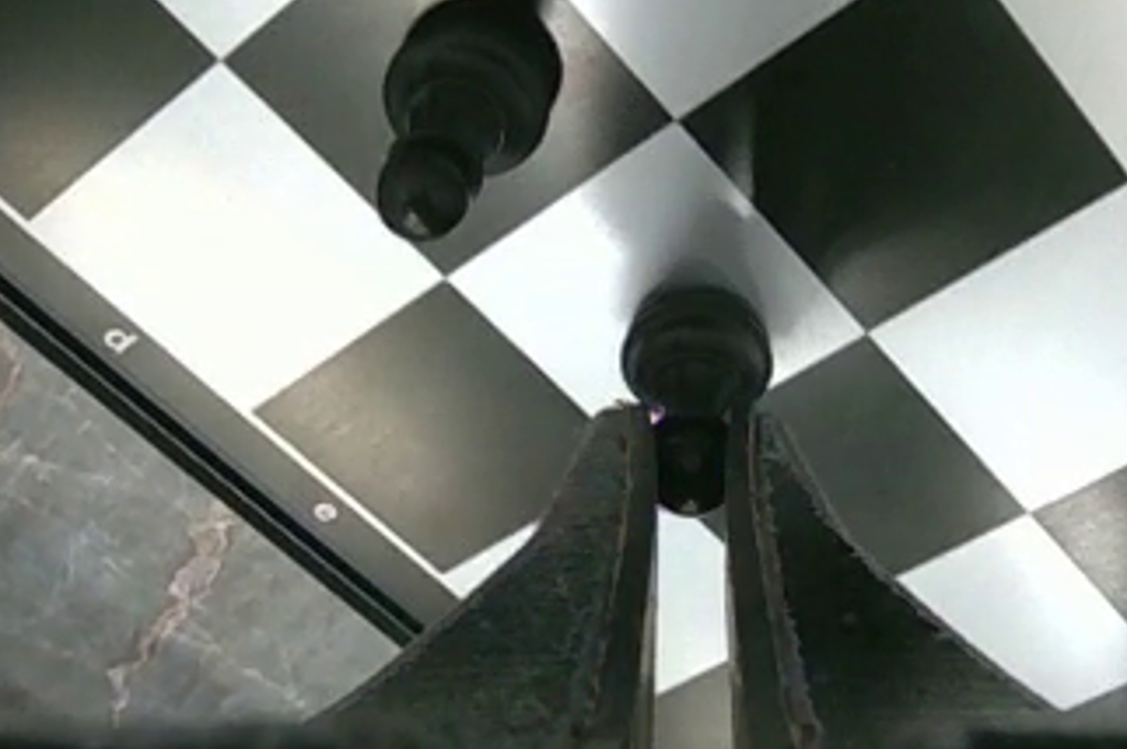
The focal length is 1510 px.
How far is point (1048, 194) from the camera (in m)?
0.15
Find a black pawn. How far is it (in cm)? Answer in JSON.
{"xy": [467, 89], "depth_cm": 13.7}
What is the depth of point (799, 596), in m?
0.10
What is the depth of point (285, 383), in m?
0.17
